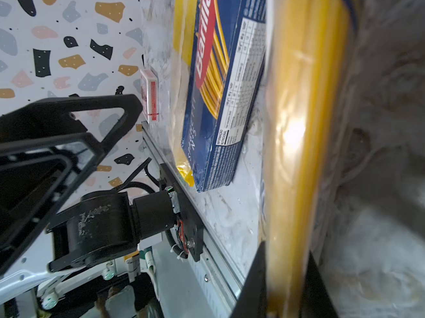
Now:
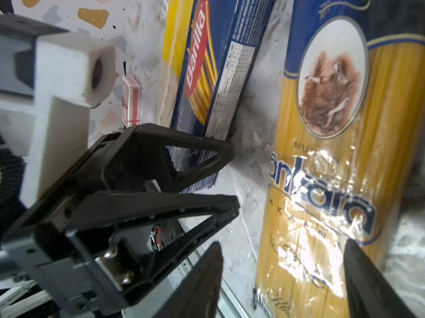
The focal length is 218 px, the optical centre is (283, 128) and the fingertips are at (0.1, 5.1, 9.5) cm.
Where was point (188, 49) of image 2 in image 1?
[197, 33]
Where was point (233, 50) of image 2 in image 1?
[246, 29]
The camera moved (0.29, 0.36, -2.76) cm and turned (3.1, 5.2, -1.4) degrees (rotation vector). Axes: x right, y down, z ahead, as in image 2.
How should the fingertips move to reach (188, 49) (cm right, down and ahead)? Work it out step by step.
Match in image 1: (197, 33)
Lens distortion: small, but non-square pixels can throw off triangulation
Depth ≈ 20.5 cm
Right of the camera ≈ -8.9 cm
Down from the camera ≈ -7.0 cm
Offset = (right, down, depth) − fingertips = (-8.9, -7.0, 20.5) − (0.1, 5.1, 9.5) = (-9.0, -12.1, 11.0) cm
Is that point where the fingertips would close? no
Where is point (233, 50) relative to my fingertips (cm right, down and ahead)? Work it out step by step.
Match in image 1: (246, 29)
Lens distortion: small, but non-square pixels can throw off triangulation
Depth ≈ 16.8 cm
Right of the camera ≈ -3.8 cm
Down from the camera ≈ -5.7 cm
Offset = (right, down, depth) − fingertips = (-3.8, -5.7, 16.8) − (0.1, 5.1, 9.5) = (-3.9, -10.8, 7.3) cm
Is that point where the fingertips would close? no
